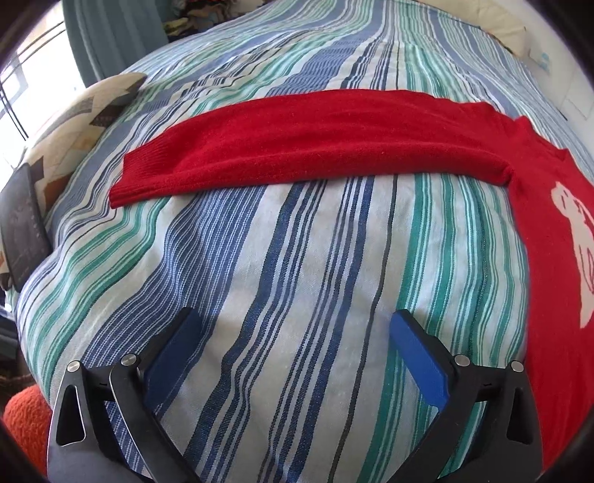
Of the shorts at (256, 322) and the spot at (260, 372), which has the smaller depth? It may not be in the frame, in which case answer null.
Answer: null
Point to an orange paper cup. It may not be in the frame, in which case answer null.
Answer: null
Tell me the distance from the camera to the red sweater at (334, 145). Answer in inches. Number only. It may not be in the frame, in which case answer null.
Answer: 5.1
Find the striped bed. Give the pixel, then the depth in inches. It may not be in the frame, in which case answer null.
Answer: (282, 260), 4.1 in
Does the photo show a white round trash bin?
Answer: nope
